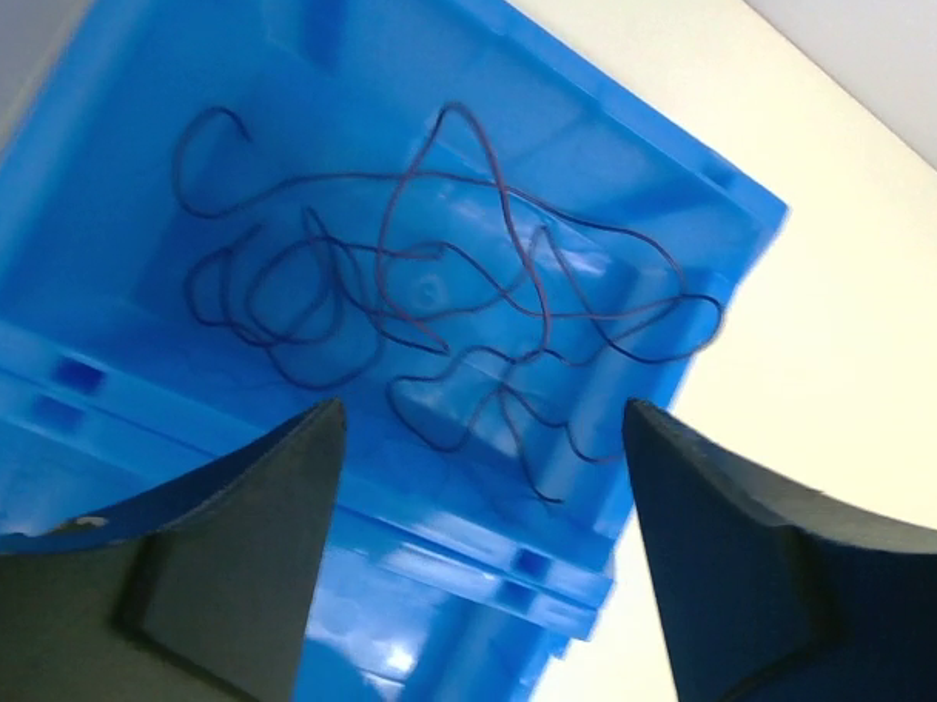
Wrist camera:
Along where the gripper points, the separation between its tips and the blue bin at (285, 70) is 172 mm.
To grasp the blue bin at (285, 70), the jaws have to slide left.
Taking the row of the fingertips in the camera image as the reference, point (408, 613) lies below it.
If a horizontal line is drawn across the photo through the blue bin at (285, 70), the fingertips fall below it.
